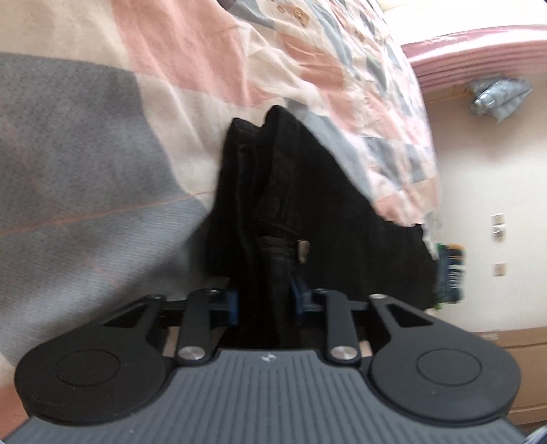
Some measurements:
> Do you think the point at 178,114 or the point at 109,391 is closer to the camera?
The point at 109,391
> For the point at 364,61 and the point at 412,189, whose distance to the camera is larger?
The point at 412,189
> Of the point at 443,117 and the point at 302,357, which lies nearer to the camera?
The point at 302,357
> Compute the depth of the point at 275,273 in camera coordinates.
Approx. 11.5 cm
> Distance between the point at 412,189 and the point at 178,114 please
Approx. 68.6 cm
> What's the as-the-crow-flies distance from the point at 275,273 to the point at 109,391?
Approx. 8.5 cm
